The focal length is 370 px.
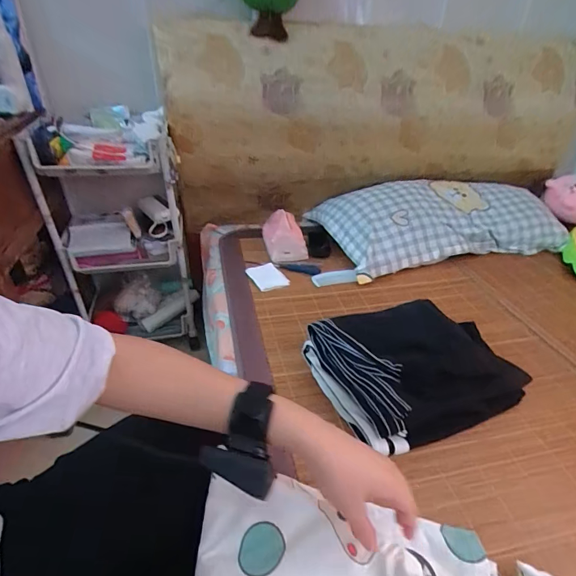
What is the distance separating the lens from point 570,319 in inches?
30.48

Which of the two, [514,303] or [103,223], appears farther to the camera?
[103,223]

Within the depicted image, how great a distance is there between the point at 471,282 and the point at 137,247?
2.671ft

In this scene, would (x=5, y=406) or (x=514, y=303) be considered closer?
(x=5, y=406)

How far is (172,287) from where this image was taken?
1131 mm

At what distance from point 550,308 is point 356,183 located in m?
0.560

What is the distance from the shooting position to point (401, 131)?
1034 mm

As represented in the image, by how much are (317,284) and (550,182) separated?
3.023 feet

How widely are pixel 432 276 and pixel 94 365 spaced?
761 millimetres

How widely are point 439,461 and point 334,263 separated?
50.8cm

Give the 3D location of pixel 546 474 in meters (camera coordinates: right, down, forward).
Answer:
(0.343, 0.247, 0.494)

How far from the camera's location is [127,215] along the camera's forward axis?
0.945 meters

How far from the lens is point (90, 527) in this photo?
0.488m

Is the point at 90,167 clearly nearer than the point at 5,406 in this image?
No

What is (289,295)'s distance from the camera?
0.807m

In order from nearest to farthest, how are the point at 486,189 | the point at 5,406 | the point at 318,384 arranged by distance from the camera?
the point at 5,406
the point at 318,384
the point at 486,189

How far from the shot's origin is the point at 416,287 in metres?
0.853

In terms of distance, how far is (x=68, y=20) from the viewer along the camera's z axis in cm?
87.3

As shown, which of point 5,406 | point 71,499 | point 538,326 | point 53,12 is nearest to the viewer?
point 5,406

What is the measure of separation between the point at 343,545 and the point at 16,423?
329mm

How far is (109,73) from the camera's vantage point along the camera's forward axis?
0.925 m

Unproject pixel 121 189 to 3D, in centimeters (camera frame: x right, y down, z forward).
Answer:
(-43.5, -25.8, 97.1)

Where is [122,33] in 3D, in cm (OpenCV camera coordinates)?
(-36.5, -55.9, 82.0)
